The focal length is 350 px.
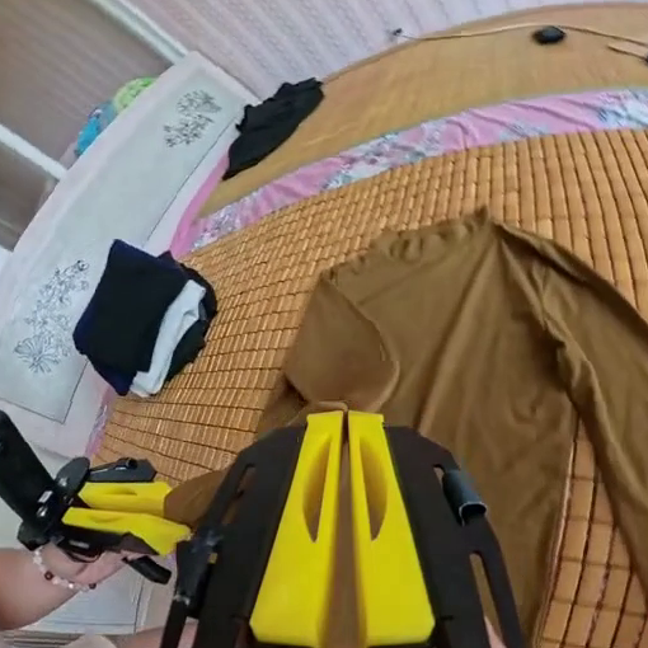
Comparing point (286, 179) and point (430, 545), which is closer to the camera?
point (430, 545)

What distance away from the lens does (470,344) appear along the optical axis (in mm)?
370

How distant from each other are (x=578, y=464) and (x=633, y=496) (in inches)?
2.22

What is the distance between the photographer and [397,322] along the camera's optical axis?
17.79 inches

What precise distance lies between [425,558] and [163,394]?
0.785 meters

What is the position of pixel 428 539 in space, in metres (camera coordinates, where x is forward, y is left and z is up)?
(0.064, -0.023, -0.045)

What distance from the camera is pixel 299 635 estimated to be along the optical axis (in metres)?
0.045

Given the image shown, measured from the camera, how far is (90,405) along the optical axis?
1003mm

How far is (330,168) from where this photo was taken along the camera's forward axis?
2.687ft

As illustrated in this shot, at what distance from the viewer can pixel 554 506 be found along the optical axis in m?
0.230

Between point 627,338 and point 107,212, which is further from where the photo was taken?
point 107,212

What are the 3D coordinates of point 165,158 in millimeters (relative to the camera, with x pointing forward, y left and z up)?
(1272, 604, 669)

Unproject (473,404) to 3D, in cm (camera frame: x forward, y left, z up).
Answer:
(32.9, -15.0, -7.6)

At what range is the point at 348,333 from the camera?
492 millimetres

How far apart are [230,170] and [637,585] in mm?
1485

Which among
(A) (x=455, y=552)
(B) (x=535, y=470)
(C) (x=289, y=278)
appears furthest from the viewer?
(C) (x=289, y=278)

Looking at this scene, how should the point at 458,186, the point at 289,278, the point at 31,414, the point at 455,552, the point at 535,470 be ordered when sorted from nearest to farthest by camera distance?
the point at 455,552 → the point at 535,470 → the point at 458,186 → the point at 289,278 → the point at 31,414

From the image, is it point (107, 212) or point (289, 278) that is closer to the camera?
point (289, 278)

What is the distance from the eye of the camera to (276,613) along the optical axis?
4.9 centimetres

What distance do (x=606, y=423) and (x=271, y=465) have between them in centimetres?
30.4

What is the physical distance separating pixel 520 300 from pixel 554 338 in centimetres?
6.4

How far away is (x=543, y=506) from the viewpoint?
236mm

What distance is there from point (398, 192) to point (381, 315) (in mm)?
262
